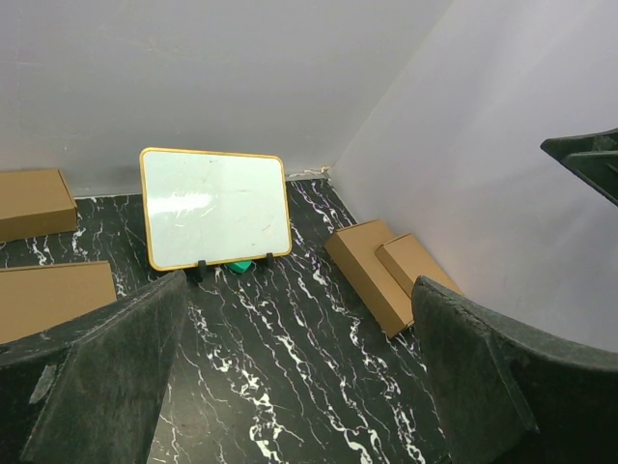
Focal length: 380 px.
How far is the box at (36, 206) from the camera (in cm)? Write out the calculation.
True span ≈ 10.7 cm
Edge pixels: (35, 171), (38, 235)
Span in pixels = √((38 - 35)² + (235 - 171)²) = 64 px
Depth = focal length · true span / span in pixels = 380 · 10.7 / 64 = 63.5 cm
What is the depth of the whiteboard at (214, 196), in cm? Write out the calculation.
True span ≈ 20.9 cm
Edge pixels: (210, 151), (221, 262)
Span in pixels = √((221 - 210)² + (262 - 151)²) = 112 px
Depth = focal length · true span / span in pixels = 380 · 20.9 / 112 = 70.9 cm
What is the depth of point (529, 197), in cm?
77.0
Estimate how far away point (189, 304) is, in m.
0.656
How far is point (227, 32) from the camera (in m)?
0.629
